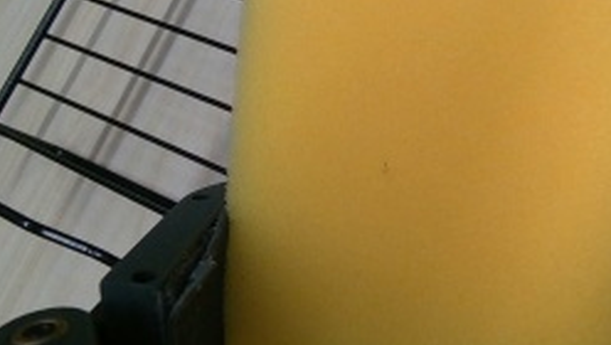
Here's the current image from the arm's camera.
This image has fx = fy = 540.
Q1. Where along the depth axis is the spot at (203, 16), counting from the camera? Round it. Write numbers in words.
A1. Twenty-three centimetres.

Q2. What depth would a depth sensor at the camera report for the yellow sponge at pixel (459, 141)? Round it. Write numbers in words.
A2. Eight centimetres.

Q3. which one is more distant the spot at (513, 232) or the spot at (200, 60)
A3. The spot at (200, 60).

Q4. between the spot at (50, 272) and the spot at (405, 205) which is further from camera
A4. The spot at (50, 272).

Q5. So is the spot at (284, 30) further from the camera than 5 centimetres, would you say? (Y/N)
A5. Y.

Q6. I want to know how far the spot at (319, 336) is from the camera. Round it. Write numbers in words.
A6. Eight centimetres.

